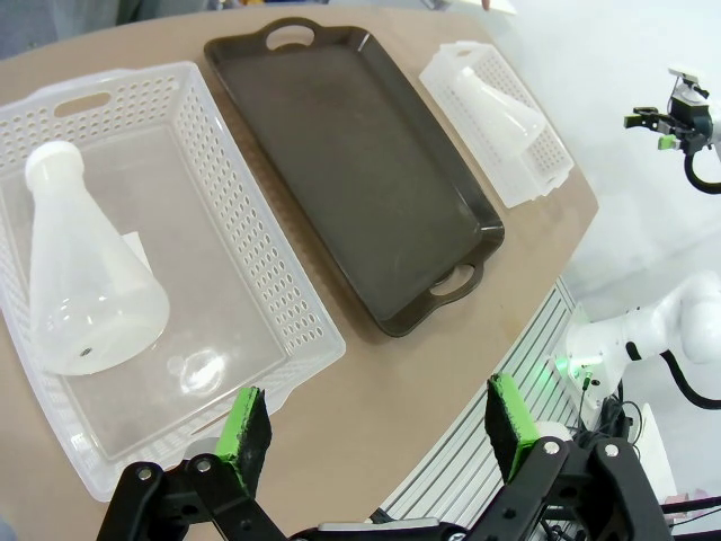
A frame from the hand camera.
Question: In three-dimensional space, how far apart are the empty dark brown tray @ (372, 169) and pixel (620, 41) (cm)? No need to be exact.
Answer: approx. 123 centimetres

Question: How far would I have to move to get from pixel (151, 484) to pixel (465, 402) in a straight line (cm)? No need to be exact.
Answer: approx. 43 centimetres

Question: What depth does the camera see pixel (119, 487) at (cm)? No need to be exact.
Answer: approx. 8 centimetres

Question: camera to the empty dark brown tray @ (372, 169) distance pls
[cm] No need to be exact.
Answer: approx. 48 centimetres

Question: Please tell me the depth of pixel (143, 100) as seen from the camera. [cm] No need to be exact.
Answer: approx. 30 centimetres

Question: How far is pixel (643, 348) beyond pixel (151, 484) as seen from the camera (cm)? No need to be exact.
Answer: approx. 63 centimetres

